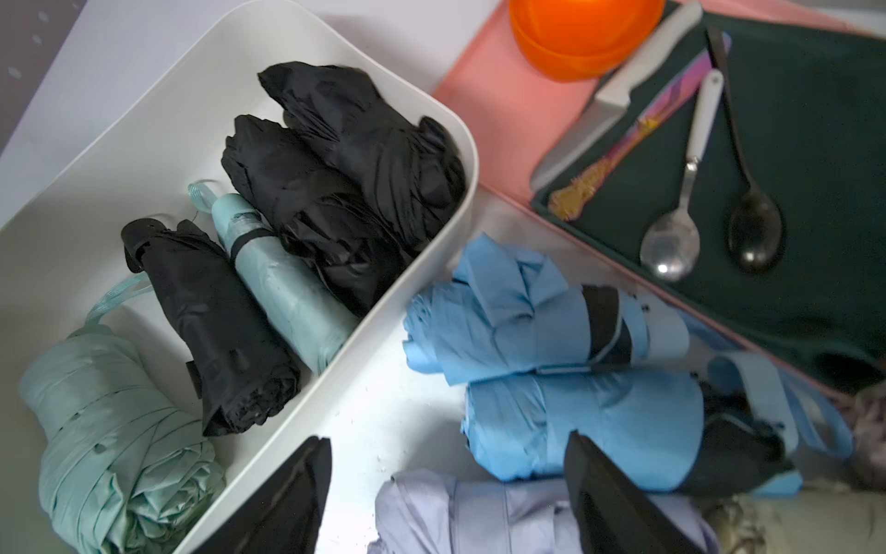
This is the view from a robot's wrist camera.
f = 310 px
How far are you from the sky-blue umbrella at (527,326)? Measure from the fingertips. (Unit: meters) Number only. 0.106
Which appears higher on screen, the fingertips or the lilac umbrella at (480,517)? the fingertips
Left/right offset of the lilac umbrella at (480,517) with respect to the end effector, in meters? right: 0.019
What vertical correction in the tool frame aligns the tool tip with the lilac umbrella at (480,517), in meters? down: 0.101
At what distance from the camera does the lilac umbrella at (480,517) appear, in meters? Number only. 0.171
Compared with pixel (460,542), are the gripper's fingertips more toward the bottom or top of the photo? top
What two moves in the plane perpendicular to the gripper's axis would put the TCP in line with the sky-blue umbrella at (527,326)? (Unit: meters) right: 0.049, down: 0.022
